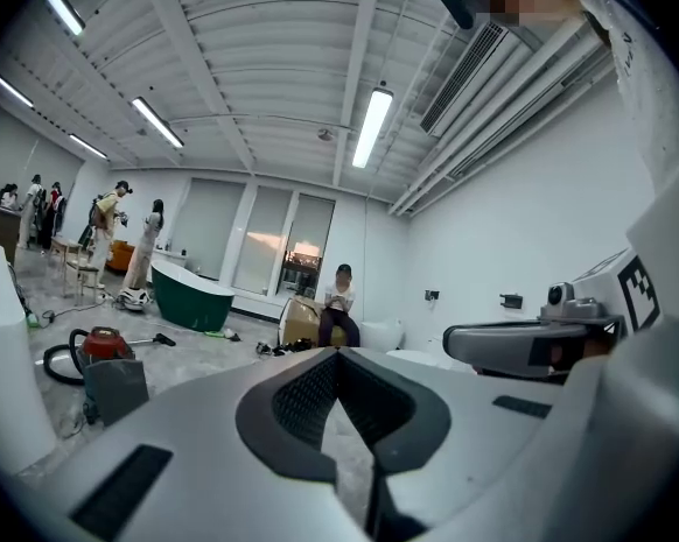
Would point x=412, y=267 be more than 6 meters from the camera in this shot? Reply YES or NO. NO
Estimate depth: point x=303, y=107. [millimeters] Its depth is about 1660 millimeters.
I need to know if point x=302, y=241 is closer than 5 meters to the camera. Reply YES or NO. YES
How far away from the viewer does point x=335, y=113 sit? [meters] 1.712 meters.
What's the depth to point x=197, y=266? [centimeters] Maybe 299.0 centimeters.
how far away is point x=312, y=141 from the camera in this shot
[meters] 2.283 meters from the camera.
